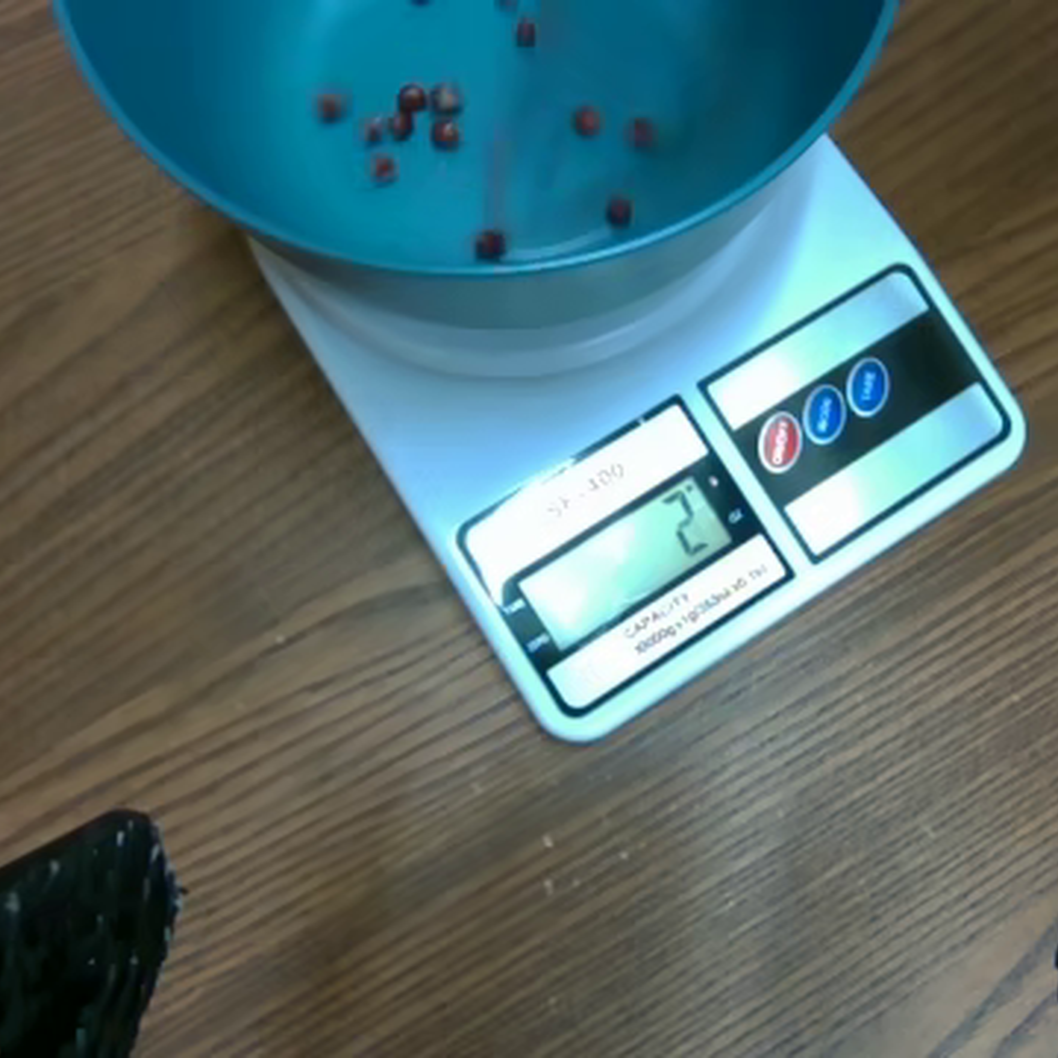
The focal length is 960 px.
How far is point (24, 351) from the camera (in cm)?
26.7
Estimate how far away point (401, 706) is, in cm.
24.8
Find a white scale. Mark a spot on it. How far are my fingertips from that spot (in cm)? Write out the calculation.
Where the fingertips would meet: pixel (628, 869), depth ≈ 9.5 cm
White scale: pixel (650, 489), depth ≈ 24.3 cm
Forward = object depth - fingertip depth = 24.3 - 9.5 = 14.8 cm
Right of the fingertips ≈ 0.4 cm
Down from the fingertips ≈ -4.4 cm
Distance = √(forward² + right² + down²) = √(14.8² + 0.4² + (-4.4)²) = 15.4 cm
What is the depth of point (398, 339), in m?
0.230
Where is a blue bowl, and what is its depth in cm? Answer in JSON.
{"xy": [736, 72], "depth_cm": 24.2}
